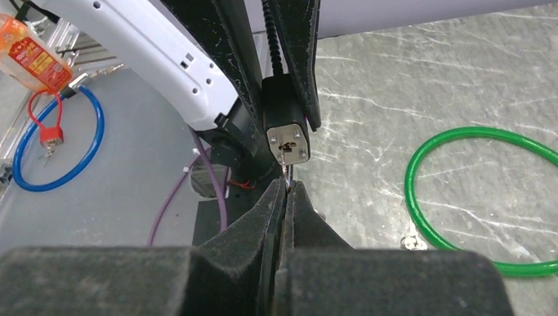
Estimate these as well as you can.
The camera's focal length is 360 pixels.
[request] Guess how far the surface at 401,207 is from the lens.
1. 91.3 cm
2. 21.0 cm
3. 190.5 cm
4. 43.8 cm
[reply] 4.
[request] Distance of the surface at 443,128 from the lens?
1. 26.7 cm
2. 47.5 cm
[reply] 2.
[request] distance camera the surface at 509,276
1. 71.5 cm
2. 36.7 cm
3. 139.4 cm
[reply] 2.
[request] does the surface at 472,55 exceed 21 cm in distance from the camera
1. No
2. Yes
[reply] 2.
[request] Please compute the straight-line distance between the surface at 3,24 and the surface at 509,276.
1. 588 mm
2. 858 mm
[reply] 2.
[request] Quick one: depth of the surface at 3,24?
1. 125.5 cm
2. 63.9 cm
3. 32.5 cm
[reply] 2.
